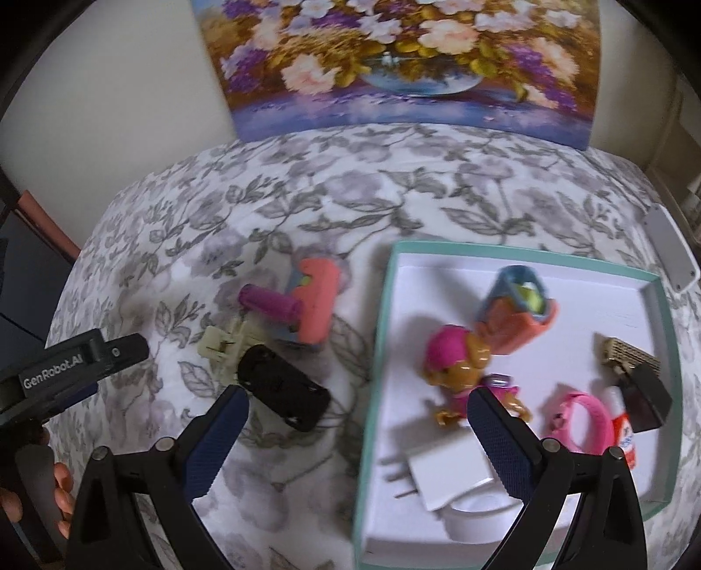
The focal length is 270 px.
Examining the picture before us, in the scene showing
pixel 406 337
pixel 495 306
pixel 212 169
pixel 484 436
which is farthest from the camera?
pixel 212 169

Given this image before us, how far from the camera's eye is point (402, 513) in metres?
0.137

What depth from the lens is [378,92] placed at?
0.932ft

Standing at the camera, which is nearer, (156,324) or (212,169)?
(156,324)

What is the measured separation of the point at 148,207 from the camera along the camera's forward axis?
0.364m

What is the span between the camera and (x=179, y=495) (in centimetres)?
4.3

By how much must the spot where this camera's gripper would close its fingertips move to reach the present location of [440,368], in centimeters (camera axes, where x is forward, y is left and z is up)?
(1.5, -4.7, 0.3)

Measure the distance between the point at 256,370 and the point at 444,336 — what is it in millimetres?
125

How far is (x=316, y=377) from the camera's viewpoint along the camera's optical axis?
0.190m

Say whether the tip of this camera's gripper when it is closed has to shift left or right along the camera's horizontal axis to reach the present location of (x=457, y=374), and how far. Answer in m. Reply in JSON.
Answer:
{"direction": "right", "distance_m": 0.056}

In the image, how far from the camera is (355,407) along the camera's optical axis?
0.176m

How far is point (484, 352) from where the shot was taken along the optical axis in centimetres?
13.7

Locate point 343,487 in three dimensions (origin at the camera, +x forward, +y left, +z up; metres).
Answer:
(0.153, 0.008, -0.120)

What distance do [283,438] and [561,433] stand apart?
0.638ft

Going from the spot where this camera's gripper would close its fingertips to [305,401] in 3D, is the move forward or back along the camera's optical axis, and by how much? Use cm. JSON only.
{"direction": "forward", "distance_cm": 3.0}

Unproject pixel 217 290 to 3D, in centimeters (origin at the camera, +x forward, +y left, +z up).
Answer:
(24.1, 13.6, 1.8)

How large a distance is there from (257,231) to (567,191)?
14.25 inches

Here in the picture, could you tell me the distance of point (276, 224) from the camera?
0.863ft

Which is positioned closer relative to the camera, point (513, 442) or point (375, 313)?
point (513, 442)

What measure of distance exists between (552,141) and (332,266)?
393mm

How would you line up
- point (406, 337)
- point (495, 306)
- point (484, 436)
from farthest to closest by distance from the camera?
point (406, 337)
point (495, 306)
point (484, 436)

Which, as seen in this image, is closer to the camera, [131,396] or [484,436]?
[484,436]

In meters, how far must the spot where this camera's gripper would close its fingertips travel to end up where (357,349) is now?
0.065

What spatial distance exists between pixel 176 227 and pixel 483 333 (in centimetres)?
38.8

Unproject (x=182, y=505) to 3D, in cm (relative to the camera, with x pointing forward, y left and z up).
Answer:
(4.1, 4.0, -4.6)

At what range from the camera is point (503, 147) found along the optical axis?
10.59 inches

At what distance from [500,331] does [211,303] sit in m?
0.245
